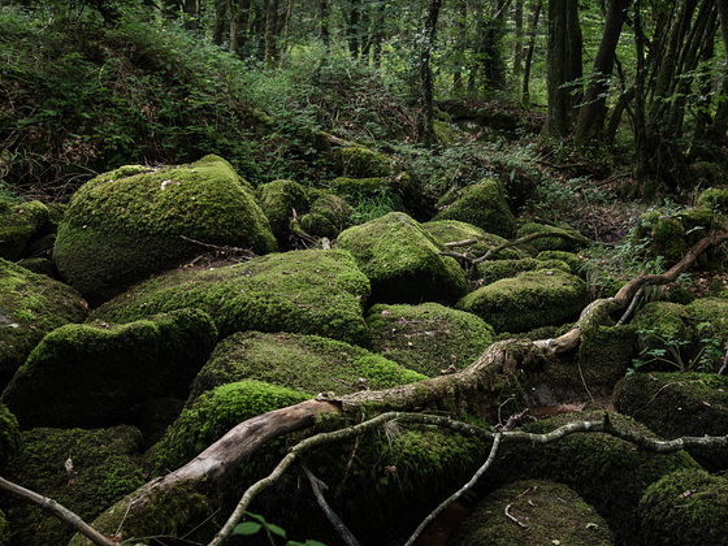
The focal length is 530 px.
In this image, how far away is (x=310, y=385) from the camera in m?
3.25

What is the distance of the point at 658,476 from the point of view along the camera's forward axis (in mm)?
2871

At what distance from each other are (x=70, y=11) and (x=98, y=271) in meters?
5.17

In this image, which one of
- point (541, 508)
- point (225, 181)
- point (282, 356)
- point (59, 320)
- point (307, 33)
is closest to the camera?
point (541, 508)

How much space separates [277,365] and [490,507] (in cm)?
155

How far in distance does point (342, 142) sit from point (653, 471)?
754 centimetres

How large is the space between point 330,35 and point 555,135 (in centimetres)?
1333

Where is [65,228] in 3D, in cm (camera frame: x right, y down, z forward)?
(-304, -45, 554)

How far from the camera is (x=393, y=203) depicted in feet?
27.0

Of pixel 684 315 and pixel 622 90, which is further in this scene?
pixel 622 90

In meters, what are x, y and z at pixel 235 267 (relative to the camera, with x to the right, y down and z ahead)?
(-1.20, -0.05, 5.04)

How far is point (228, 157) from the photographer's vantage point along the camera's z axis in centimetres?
833

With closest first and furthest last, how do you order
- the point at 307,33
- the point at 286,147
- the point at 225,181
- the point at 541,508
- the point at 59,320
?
the point at 541,508 → the point at 59,320 → the point at 225,181 → the point at 286,147 → the point at 307,33

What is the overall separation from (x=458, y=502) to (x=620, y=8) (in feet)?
37.1

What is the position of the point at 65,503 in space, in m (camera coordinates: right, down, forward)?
(-1.53, 1.19, 2.74)

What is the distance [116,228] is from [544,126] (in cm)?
1120

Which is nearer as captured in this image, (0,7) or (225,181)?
(225,181)

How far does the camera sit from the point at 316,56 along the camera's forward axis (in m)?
11.5

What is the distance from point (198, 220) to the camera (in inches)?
217

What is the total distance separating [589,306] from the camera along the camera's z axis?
15.9ft

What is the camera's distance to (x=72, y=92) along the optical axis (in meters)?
7.44

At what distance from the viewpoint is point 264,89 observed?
9764mm

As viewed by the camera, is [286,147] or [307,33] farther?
[307,33]
